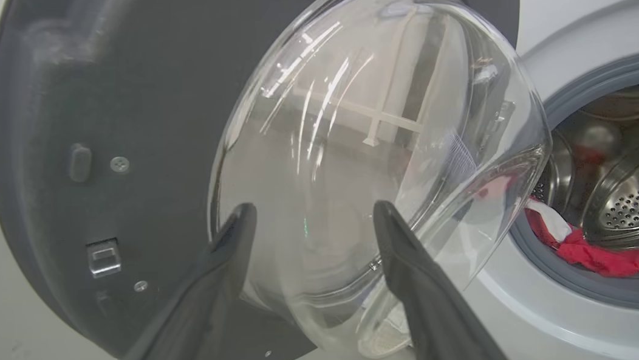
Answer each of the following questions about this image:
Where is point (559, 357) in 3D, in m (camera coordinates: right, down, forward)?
(0.360, 0.267, 0.451)

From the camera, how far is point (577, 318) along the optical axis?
1.427 feet

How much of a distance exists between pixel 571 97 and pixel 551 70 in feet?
0.133

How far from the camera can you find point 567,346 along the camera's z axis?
43.9cm

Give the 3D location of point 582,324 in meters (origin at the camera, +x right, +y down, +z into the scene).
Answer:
(0.381, 0.210, 0.434)

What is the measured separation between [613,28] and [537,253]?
309 millimetres

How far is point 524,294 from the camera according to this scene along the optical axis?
466 millimetres

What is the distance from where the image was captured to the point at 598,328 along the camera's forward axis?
0.423 m

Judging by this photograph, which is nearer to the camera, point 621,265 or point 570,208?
point 621,265

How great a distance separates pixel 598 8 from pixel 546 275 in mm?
358

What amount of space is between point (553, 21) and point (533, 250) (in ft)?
1.036

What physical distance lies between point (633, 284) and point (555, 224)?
115 mm

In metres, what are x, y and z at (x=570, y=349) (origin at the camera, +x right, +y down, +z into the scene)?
(0.366, 0.248, 0.438)

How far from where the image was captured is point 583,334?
435 millimetres

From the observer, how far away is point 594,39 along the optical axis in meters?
0.323

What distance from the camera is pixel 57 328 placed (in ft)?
1.582

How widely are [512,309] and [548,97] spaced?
1.052 feet

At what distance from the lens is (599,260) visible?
432 mm

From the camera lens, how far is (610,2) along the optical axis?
300 mm
